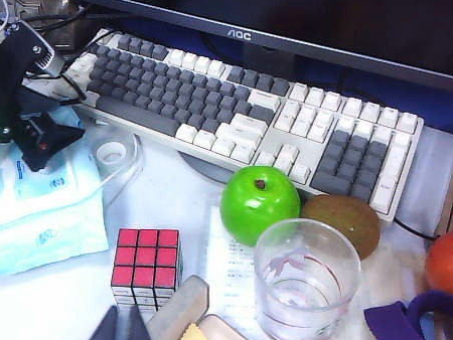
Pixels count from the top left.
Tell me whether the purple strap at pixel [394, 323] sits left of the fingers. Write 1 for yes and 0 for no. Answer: 0
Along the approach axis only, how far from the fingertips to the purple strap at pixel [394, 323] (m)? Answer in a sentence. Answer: The gripper's remaining advance to be level with the purple strap at pixel [394, 323] is 0.166 m.
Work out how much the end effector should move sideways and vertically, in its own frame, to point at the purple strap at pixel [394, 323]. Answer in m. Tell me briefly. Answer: Go 0.181 m to the right and 0.227 m down.
